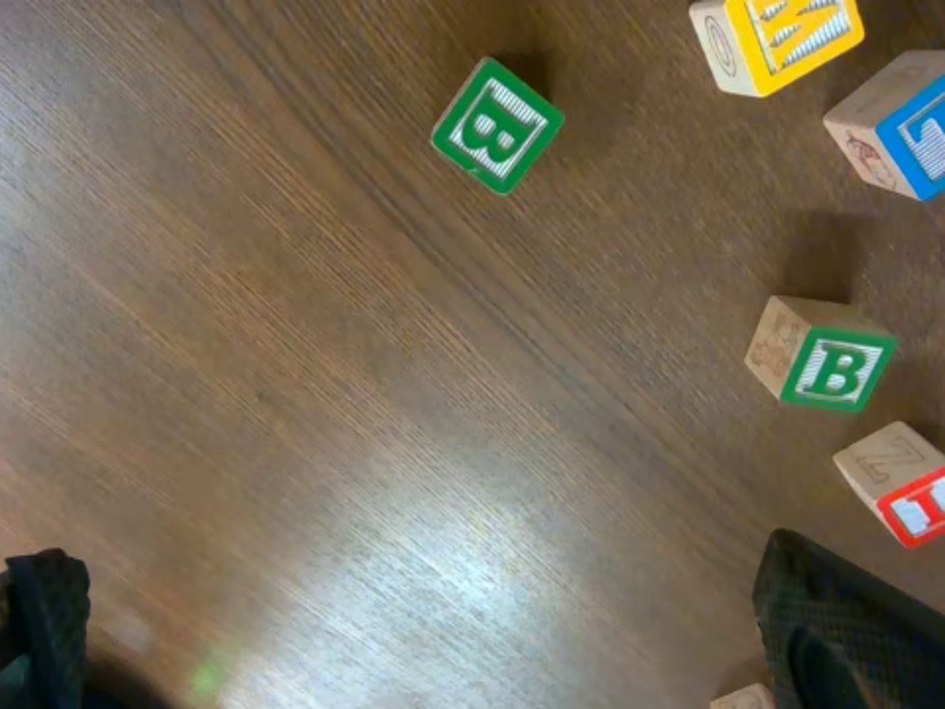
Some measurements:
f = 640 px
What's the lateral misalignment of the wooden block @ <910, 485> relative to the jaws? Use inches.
Roughly 7.5 inches to the right.
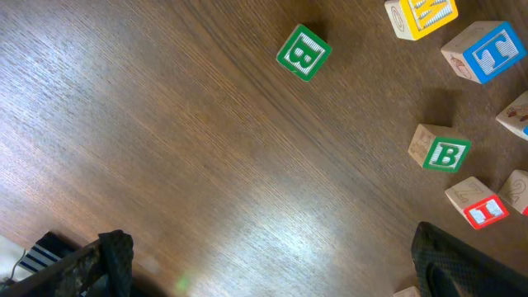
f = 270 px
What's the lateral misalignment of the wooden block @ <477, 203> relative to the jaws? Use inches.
Roughly 7.5 inches to the right.
